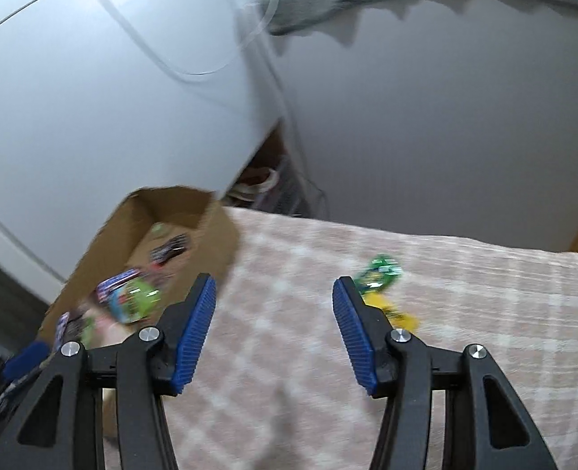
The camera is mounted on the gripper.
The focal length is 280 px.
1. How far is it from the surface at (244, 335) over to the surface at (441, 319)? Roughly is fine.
16 cm
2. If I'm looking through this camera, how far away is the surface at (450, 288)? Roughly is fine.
18 cm
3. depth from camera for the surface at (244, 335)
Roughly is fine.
22 cm
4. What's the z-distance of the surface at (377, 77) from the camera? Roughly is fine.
49 cm
